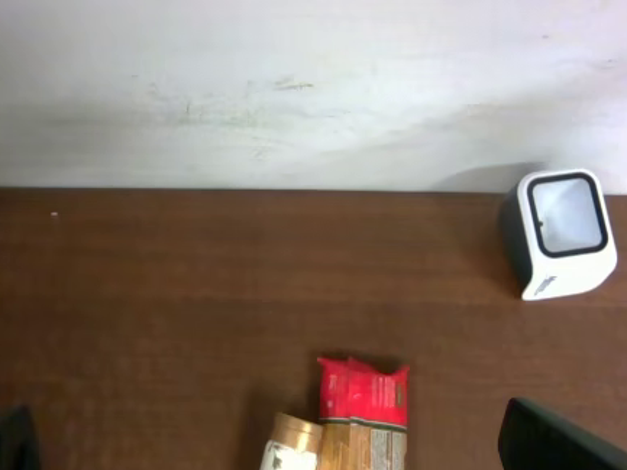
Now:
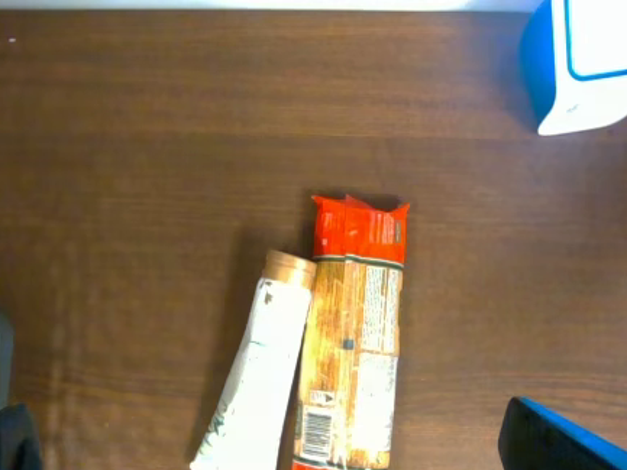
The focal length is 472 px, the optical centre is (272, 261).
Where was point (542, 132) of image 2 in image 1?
[526, 298]
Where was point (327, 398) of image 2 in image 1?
out of view
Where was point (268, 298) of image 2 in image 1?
[276, 462]
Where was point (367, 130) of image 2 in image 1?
[366, 296]
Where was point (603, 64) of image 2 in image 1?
[569, 242]
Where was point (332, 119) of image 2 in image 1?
[334, 285]
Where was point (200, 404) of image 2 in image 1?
out of view
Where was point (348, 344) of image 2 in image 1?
out of view
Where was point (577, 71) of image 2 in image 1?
[547, 248]
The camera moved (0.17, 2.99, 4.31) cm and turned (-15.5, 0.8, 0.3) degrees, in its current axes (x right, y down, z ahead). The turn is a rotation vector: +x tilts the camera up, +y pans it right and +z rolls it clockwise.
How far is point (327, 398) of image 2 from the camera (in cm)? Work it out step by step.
Same point in image 1: out of view, so can't triangulate
Depth by eye ≈ 40.7 cm
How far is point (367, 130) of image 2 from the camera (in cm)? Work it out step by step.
Same point in image 1: (366, 296)
Lens distortion: small
Without the rotation = (366, 296) rotated by (15.5, -0.8, -0.3) degrees = (361, 167)
Parallax in y = 167 - 130 = 37 px
Pixels from centre = 167 - 261 = -94 px
Depth = (focal length · move down - pixels from centre · move ahead) / parallax = (472 · 2.99 - (-94) · 4.31) / 37 = (1411.28 - (-405.14)) / 37 = 1816.42 / 37 = 49.1 cm
